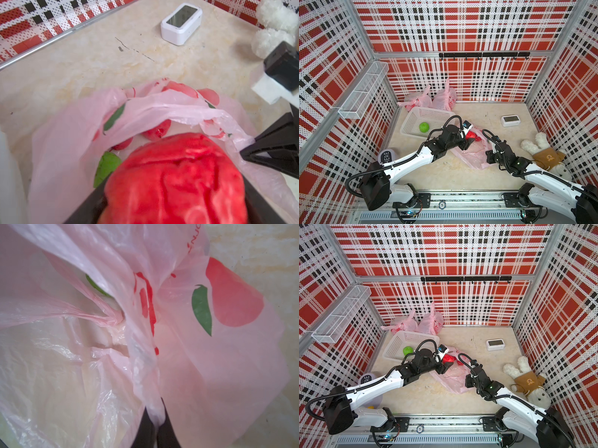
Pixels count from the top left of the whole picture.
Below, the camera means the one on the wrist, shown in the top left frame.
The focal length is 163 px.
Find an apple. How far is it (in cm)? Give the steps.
Pixel: (175, 183)
Edges: (105, 183), (244, 183)
Size in the image = 244 − 105 = 139 px
Actual size ≈ 5.9 cm
Depth = focal length × actual size ÷ size in the image = 163 × 5.9 ÷ 139 = 6.9 cm
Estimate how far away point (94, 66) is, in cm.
41.8
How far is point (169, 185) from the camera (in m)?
0.065
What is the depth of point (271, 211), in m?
0.064
